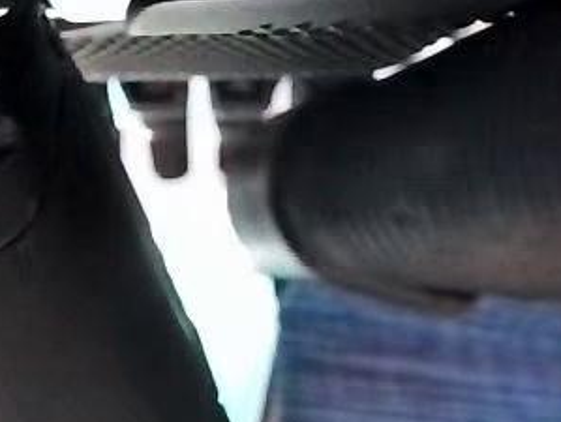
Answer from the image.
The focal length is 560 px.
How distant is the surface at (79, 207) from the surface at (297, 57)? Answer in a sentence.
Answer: The actual distance between the surface at (297, 57) and the surface at (79, 207) is close to 3.5 centimeters.
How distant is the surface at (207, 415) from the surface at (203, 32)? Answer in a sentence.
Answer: The actual distance between the surface at (203, 32) and the surface at (207, 415) is close to 5.1 centimeters.
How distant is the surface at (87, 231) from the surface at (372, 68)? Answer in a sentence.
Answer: The actual distance between the surface at (372, 68) and the surface at (87, 231) is close to 4.2 centimeters.
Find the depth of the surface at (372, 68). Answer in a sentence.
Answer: Along the camera's viewing axis, the surface at (372, 68) is 7.7 centimeters out.
